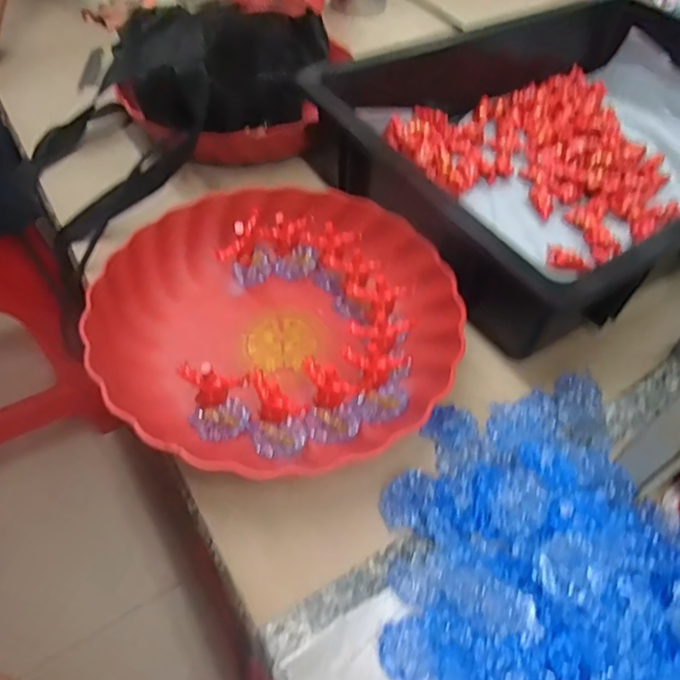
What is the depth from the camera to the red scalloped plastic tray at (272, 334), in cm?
39.4
